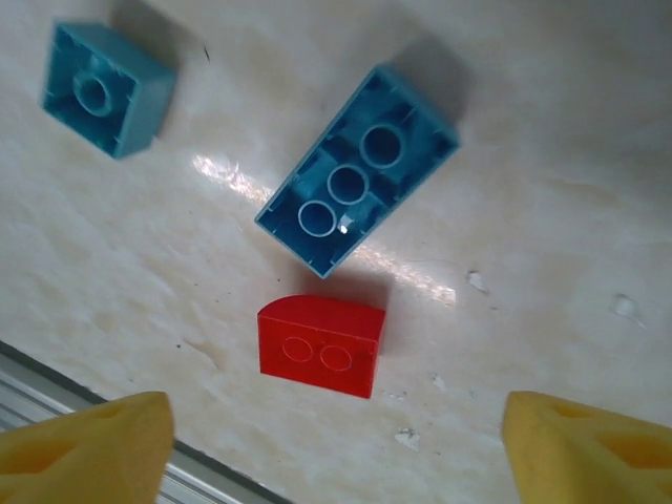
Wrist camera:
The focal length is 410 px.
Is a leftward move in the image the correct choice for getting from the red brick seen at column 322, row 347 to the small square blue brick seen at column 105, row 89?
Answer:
yes
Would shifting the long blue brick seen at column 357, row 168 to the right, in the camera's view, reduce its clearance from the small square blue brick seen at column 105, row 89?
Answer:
no
